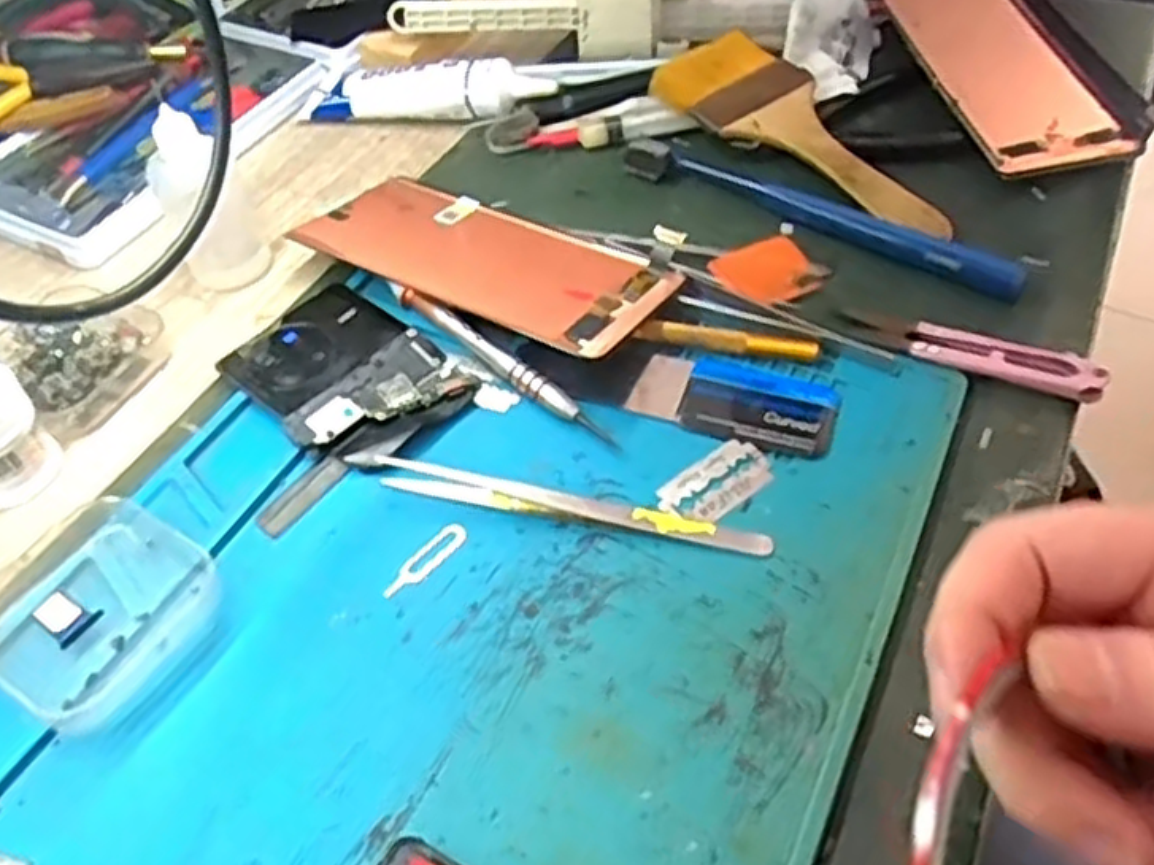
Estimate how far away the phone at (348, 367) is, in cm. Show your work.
Opposite edges: (219, 364), (479, 384)
Physical size across the view ≈ 10.1 cm
Apparent size = √((479 - 219)² + (384 - 364)²) = 261 px
Focal length ≈ 1000 px
Distance from the camera = focal length × physical size / apparent size = 1000 × 10.1 / 261 = 38.7 cm
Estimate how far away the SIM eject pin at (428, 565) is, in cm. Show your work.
Opposite edges: (384, 598), (463, 526)
Physical size across the view ≈ 3.5 cm
Apparent size = √((463 - 384)² + (598 - 526)²) = 107 px
Distance from the camera = focal length × physical size / apparent size = 1000 × 3.5 / 107 = 32.7 cm
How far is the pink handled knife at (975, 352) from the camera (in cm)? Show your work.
Opposite edges: (840, 314), (1106, 388)
Physical size across the view ≈ 10.6 cm
Apparent size = √((1106 - 840)² + (388 - 314)²) = 276 px
Distance from the camera = focal length × physical size / apparent size = 1000 × 10.6 / 276 = 38.4 cm
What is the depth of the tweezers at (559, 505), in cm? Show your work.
Opposite edges: (354, 465), (773, 546)
Physical size across the view ≈ 14.5 cm
Apparent size = √((773 - 354)² + (546 - 465)²) = 427 px
Distance from the camera = focal length × physical size / apparent size = 1000 × 14.5 / 427 = 34.0 cm
